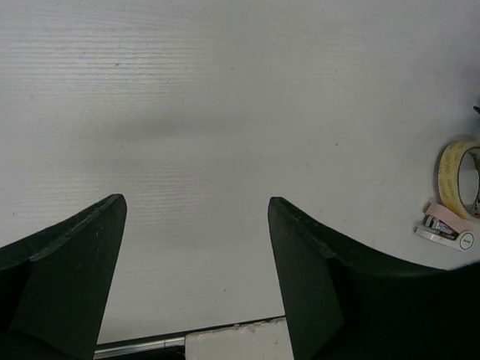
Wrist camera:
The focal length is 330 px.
How far to the side of the end effector does the tape roll located at (455, 152) lie? No need to be exact.
Answer: 0.28m right
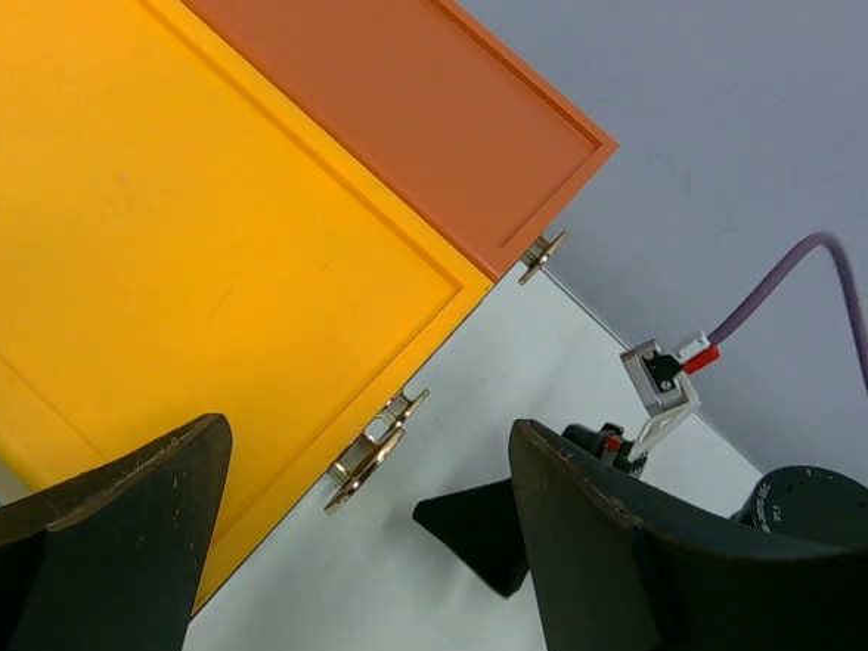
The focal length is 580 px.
How far to the side of the end effector does the yellow drawer located at (157, 251) lie? No need to be exact.
Answer: 0.07m left
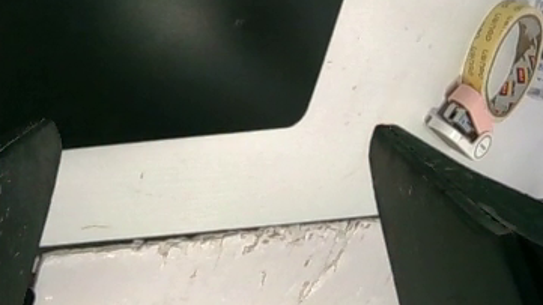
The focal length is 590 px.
How far to the side of the end effector does the tape roll located at (510, 17) lie? No need to be exact.
Answer: 0.21m right
